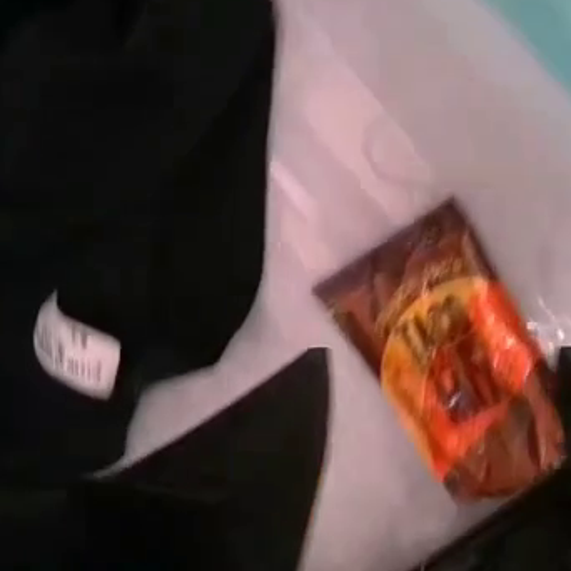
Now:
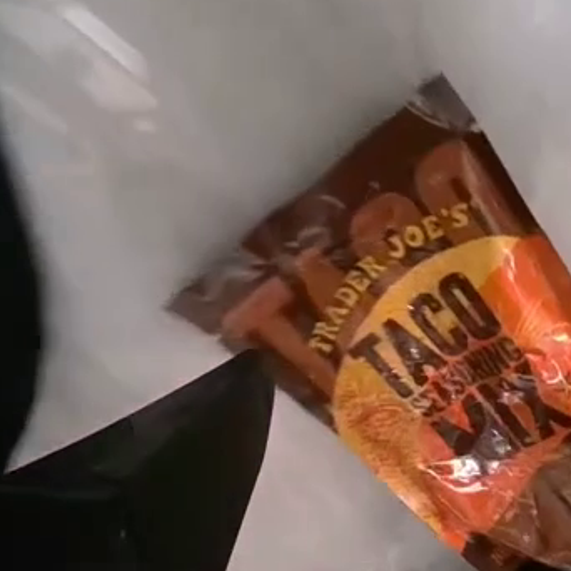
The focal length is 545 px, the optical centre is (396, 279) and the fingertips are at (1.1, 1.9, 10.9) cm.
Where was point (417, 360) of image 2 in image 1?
[428, 342]
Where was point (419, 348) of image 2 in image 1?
[430, 335]
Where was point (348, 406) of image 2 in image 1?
[388, 366]
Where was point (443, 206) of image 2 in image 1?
[450, 258]
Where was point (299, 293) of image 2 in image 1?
[374, 295]
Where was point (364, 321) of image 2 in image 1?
[403, 314]
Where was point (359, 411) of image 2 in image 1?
[394, 370]
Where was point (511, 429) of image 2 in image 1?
[477, 396]
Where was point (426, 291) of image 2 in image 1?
[437, 302]
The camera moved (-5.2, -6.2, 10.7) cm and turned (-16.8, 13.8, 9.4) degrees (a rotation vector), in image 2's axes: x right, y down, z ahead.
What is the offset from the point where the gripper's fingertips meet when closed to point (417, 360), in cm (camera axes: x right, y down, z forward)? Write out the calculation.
Match in image 1: (428, 342)
Lens distortion: small
Corrected for the turn = (428, 342) rotated by (16.8, -13.8, -9.4) degrees = (292, 185)
Shift in y = 185 - 360 = -175 px
Pixels from centre = 185 - 279 = -94 px
Depth = (focal length * move down - pixels from centre * move ahead) / shift = (545 * (-6.2) - (-94) * 10.7) / (-175) = (-3379 - (-1005.8)) / (-175) = -2373.2 / (-175) = 13.6 cm
Right of the camera = (x - centre x) * depth / focal length = (417 - 396) * 13.6 / 545 = 0.5 cm
Down from the camera = (y - centre y) * depth / focal length = (360 - 279) * 13.6 / 545 = 2.0 cm
From the fingertips = (right, down, depth) - fingertips = (0.5, 2.0, 13.6) - (1.1, 1.9, 10.9) = (-0.6, 0.1, 2.7) cm
Between the fingers? no
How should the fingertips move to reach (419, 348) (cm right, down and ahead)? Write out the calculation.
Match in image 1: (430, 335)
Lens distortion: small
Corrected for the turn = (430, 335) rotated by (16.8, -13.8, -9.4) degrees = (292, 178)
Shift in y = 178 - 348 = -170 px
Pixels from centre = 178 - 279 = -101 px
Depth = (focal length * move down - pixels from centre * move ahead) / shift = (545 * (-6.2) - (-101) * 10.7) / (-170) = (-3379 - (-1080.7)) / (-170) = -2298.3 / (-170) = 13.5 cm
Right of the camera = (x - centre x) * depth / focal length = (419 - 396) * 13.5 / 545 = 0.6 cm
Down from the camera = (y - centre y) * depth / focal length = (348 - 279) * 13.5 / 545 = 1.7 cm
From the fingertips = (right, down, depth) - fingertips = (0.6, 1.7, 13.5) - (1.1, 1.9, 10.9) = (-0.5, -0.2, 2.6) cm
Between the fingers? no
